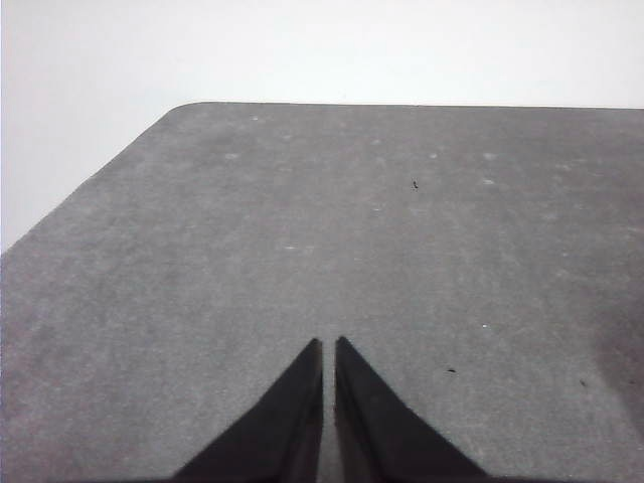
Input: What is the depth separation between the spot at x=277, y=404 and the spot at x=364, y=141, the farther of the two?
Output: 497 millimeters behind.
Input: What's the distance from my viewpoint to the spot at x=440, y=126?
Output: About 628 millimeters from the camera.
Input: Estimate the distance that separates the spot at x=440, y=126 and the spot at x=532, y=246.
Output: The distance is about 297 millimeters.
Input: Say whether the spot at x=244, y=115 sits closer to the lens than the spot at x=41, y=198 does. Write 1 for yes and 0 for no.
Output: 1
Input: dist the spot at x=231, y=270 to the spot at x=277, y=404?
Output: Close to 273 millimeters.
